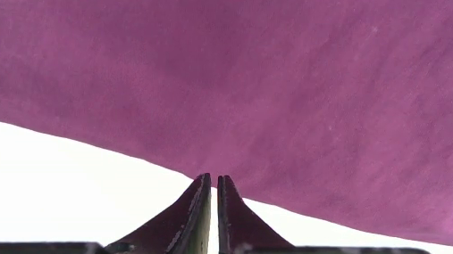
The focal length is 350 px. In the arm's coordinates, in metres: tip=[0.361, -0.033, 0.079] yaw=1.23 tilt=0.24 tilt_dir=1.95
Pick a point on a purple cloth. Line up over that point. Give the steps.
Purple cloth: pixel (328, 65)
Where the gripper would land: (199, 97)
Offset right in the picture ≈ 0.071 m
Offset up in the picture ≈ 0.015 m
Picture right, in the arm's axes = (cos(yaw), sin(yaw)) = (cos(1.23), sin(1.23)) = (0.334, 0.942)
Picture up, in the arm's axes = (-sin(yaw), cos(yaw)) = (-0.942, 0.334)
Move = offset right · picture right + offset up · picture up = 0.071 · (0.334, 0.942) + 0.015 · (-0.942, 0.334) = (0.010, 0.072) m
New position = tip + move = (0.361, -0.033) + (0.010, 0.072) = (0.371, 0.039) m
Distance to move = √(0.010² + 0.072²) = 0.073 m
Lined up before the move (within 0.02 m)? 0.073 ≥ 0.02, so no
